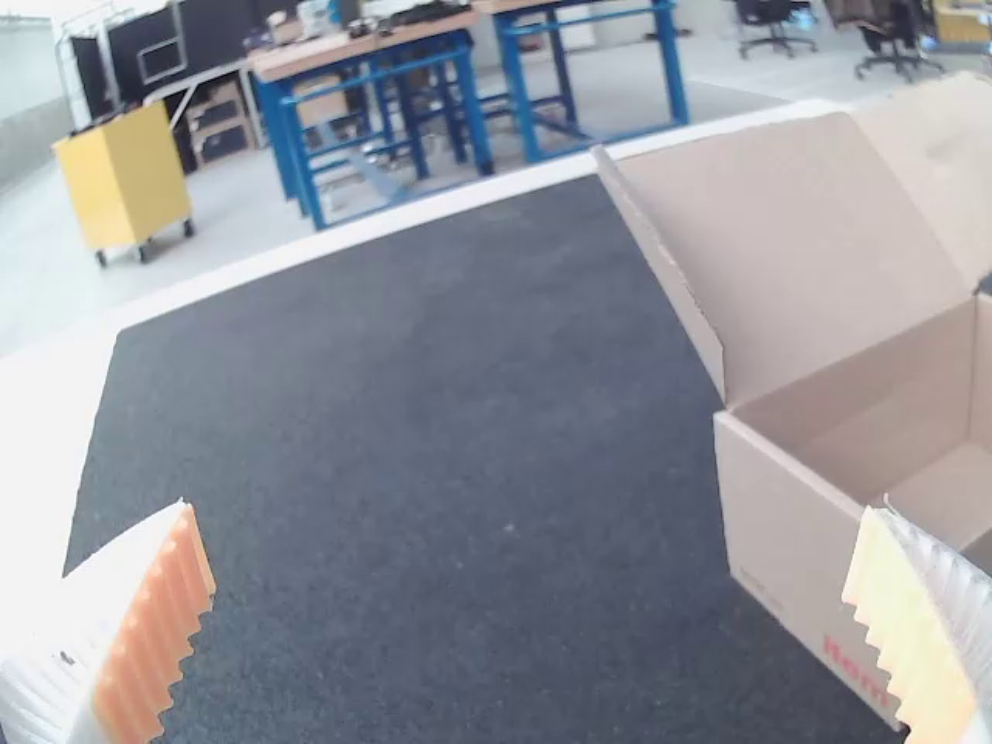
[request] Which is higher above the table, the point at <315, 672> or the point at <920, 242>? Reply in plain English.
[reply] It's the point at <920, 242>.
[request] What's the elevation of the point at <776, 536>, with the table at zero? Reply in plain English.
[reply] It's 5 cm up.
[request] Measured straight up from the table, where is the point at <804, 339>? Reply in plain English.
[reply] It's 10 cm up.
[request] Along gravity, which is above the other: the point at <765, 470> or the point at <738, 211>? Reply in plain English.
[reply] It's the point at <738, 211>.
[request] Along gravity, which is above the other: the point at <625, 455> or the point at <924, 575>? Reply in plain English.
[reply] It's the point at <924, 575>.
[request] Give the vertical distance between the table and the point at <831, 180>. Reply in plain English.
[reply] Its height is 14 cm.
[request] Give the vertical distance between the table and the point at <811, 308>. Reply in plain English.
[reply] Its height is 11 cm.
